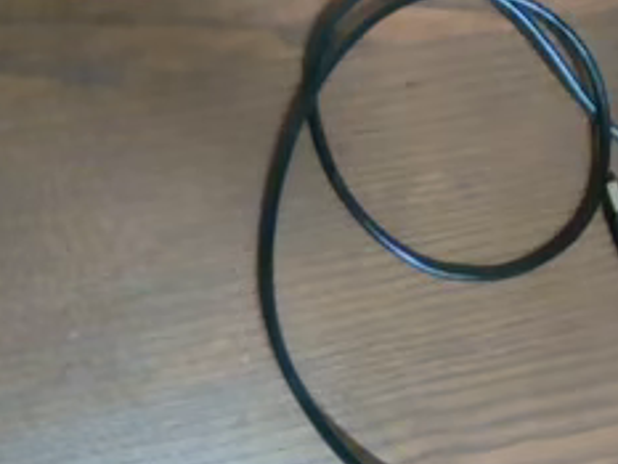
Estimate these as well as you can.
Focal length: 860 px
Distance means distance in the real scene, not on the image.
Input: Pixel (176, 104) from pixel (502, 292), distance? A rough figure will do.
Output: 14 centimetres
Input: How far back from the lens is pixel (314, 88)? A rough figure will do.
Output: 32 centimetres
Input: Pixel (388, 316) is how far from the camera? A rough figure will do.
Output: 32 centimetres
Input: How far is pixel (314, 88) located from pixel (465, 353)? A rough figure will do.
Output: 11 centimetres
Input: is pixel (359, 197) further away than 17 centimetres from cam
Return a boolean.
Output: true
Input: Find the distance between pixel (465, 353) and the camera. A rough figure will do.
Output: 33 centimetres
